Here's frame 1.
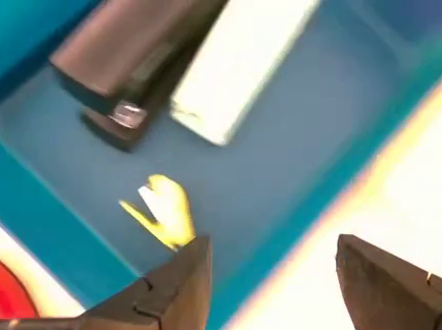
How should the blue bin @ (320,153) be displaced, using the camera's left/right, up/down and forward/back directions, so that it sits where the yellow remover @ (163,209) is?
94 millimetres left / 34 millimetres down / 27 millimetres back
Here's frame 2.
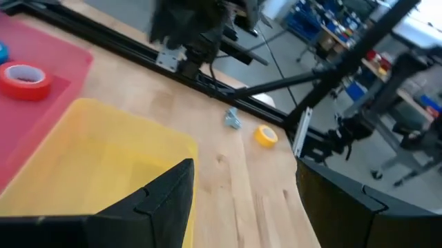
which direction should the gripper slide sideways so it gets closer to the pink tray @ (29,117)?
left
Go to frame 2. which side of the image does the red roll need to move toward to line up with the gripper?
right
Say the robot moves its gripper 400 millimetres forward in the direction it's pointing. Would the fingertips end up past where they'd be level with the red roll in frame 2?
yes
